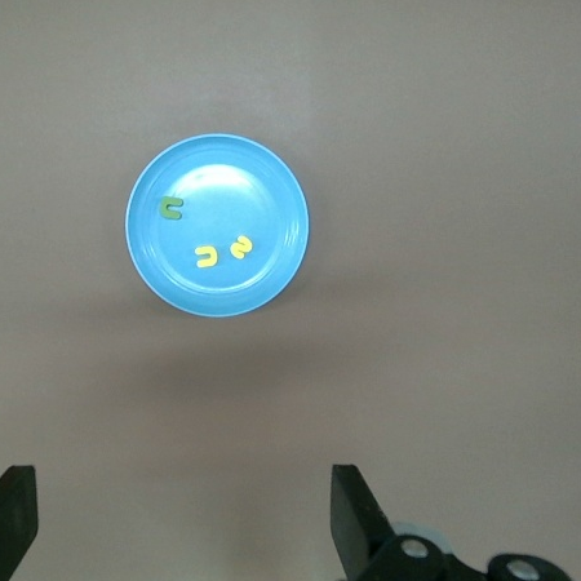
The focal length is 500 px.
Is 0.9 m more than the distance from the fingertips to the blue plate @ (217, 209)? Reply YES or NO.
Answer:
YES
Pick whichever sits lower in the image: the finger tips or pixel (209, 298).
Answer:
the finger tips
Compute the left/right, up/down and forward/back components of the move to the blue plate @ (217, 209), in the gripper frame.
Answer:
0.010 m to the right, then 0.113 m up, then 0.398 m forward
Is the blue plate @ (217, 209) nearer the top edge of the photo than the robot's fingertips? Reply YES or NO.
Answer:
YES
